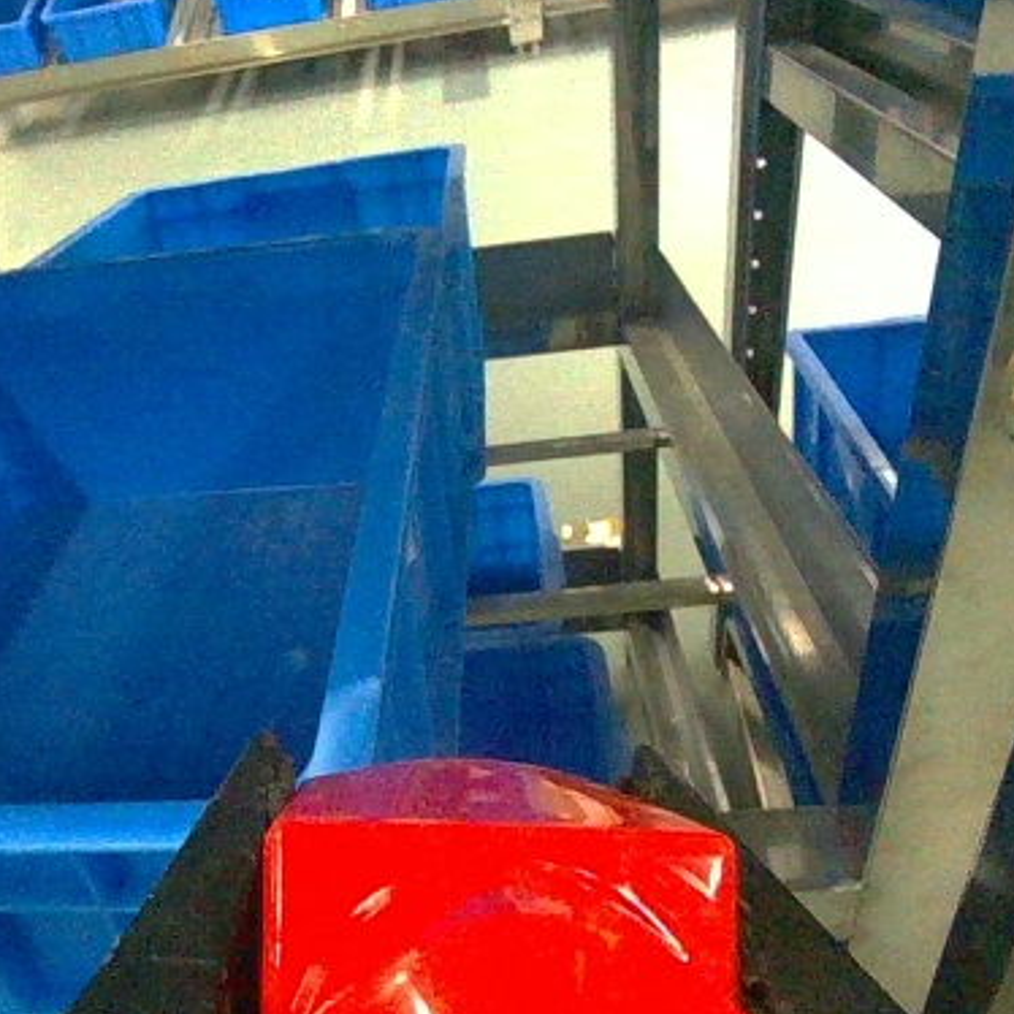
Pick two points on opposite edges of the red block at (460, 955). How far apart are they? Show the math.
Physical span: about 3.0 cm
Endpoints: (261, 955), (738, 955)
Span in the image = 738 - 261 = 477 px
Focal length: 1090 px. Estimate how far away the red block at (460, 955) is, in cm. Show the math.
Distance = focal length * physical span / span in the image = 1090 * 3.0 / 477 = 6.9 cm
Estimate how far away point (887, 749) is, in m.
0.382
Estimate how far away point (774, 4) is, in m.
0.847
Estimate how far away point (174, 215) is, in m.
1.047
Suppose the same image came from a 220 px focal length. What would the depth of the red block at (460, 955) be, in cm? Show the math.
Distance = focal length * physical span / span in the image = 220 * 3.0 / 477 = 1.4 cm
